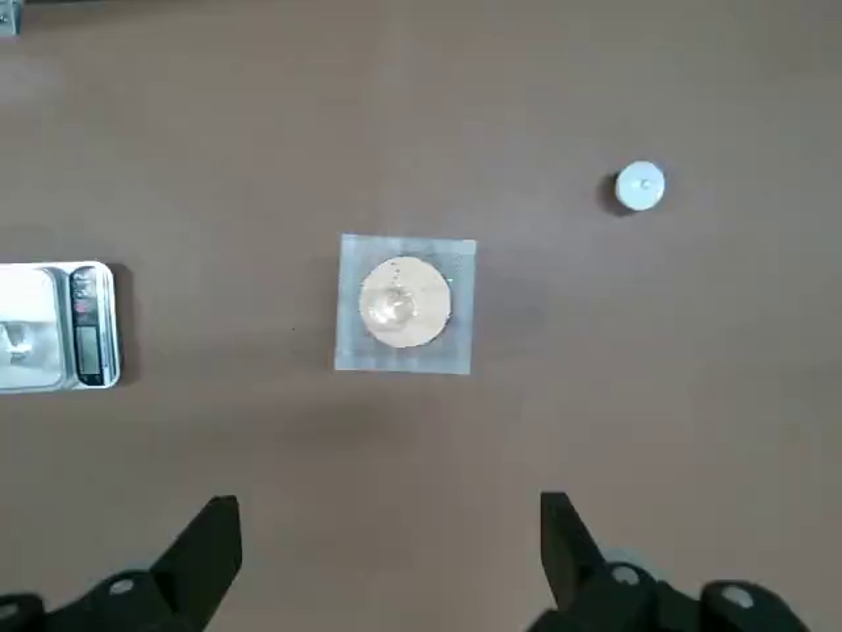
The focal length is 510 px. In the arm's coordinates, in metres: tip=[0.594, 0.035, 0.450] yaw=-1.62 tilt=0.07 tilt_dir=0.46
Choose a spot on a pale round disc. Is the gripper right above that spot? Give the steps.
Pale round disc: pixel (419, 329)
Going straight down, the gripper lands at: (427, 358)
Offset right in the image ≈ -0.006 m
Offset up in the image ≈ 0.027 m
Image right, in the arm's axes = (cos(yaw), sin(yaw)) = (cos(-1.62), sin(-1.62)) = (-0.049, -0.999)
Image up, in the arm's axes = (-sin(yaw), cos(yaw)) = (0.999, -0.049)
Move = offset right * image right + offset up * image up = -0.006 * (-0.049, -0.999) + 0.027 * (0.999, -0.049) = (0.027, 0.005) m
Goal = tip + move = (0.594, 0.035) + (0.027, 0.005) = (0.621, 0.040) m
Length of the move = sqrt(0.027^2 + 0.005^2) = 0.027 m
Lined up (within 0.02 m)? 0.027 >= 0.02, so no
